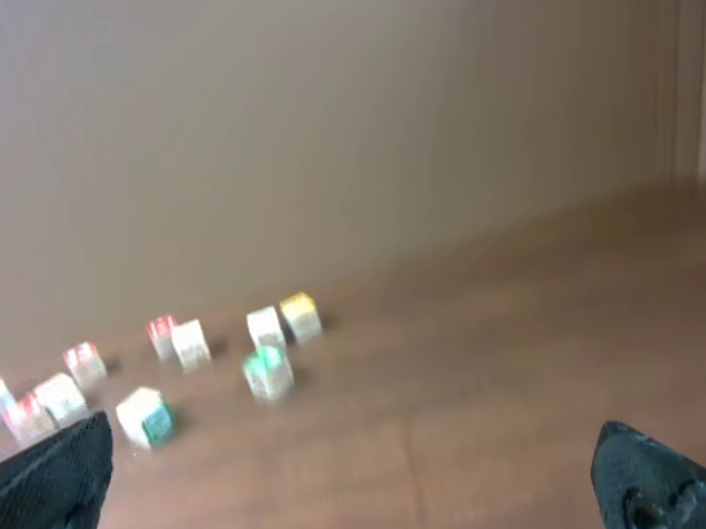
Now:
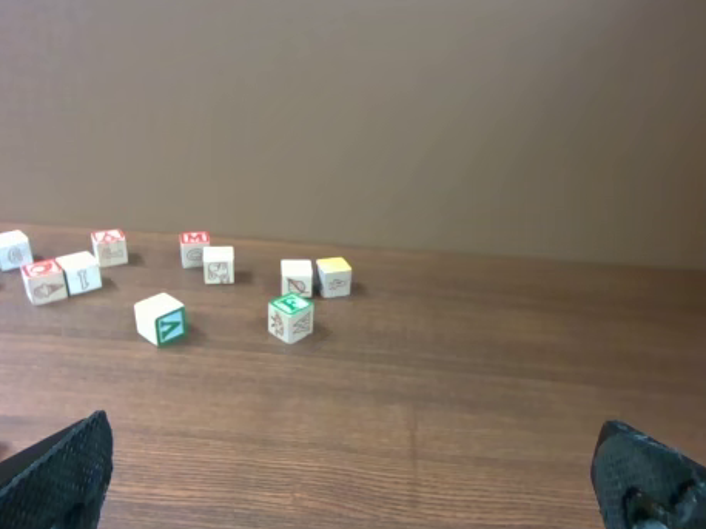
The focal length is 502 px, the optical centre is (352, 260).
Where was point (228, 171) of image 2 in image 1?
[175, 252]
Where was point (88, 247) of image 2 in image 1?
[64, 370]
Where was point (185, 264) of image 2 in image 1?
[161, 354]
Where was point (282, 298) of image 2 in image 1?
[257, 356]
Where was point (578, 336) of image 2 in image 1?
[548, 294]
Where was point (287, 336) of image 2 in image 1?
[270, 393]
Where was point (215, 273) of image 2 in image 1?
[189, 354]
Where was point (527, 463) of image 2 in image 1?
[524, 438]
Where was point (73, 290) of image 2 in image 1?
[59, 419]
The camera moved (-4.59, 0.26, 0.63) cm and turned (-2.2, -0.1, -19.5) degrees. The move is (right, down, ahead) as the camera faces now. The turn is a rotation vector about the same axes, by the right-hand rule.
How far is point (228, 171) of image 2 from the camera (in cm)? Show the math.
In image 1: (175, 252)
Lens distortion: small
With the camera's turn undone = (175, 252) rotated by (2.2, 0.1, 19.5) degrees = (191, 174)
Shift in x = 191 - 228 = -37 px
Pixels from centre = 191 - 352 = -161 px
Depth = (focal length * move right - pixels from centre * move ahead) / shift = (502 * (-4.59) - (-161) * 0.63) / (-37) = (-2304.18 - (-101.43)) / (-37) = -2202.75 / (-37) = 59.5 cm
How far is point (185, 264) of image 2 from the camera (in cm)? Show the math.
In image 1: (161, 354)
Lens distortion: small
With the camera's turn undone = (161, 354) rotated by (2.2, 0.1, 19.5) degrees = (146, 266)
Shift in x = 146 - 185 = -39 px
Pixels from centre = 146 - 352 = -206 px
Depth = (focal length * move right - pixels from centre * move ahead) / shift = (502 * (-4.59) - (-206) * 0.63) / (-39) = (-2304.18 - (-129.78)) / (-39) = -2174.4 / (-39) = 55.8 cm
